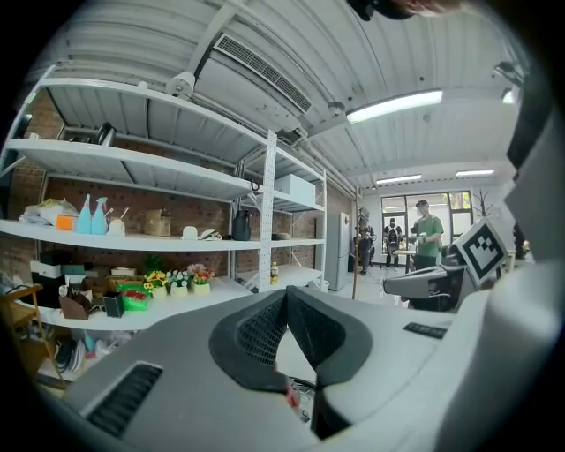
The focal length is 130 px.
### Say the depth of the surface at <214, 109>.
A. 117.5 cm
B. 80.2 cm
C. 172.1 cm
A

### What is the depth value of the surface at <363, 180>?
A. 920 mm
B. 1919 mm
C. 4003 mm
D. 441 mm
C

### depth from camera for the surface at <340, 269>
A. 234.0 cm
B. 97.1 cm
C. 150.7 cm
A

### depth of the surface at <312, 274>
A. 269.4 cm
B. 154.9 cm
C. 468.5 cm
B

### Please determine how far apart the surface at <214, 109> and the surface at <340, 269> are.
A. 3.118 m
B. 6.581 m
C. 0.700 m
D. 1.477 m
A

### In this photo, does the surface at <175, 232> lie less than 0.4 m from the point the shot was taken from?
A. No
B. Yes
A

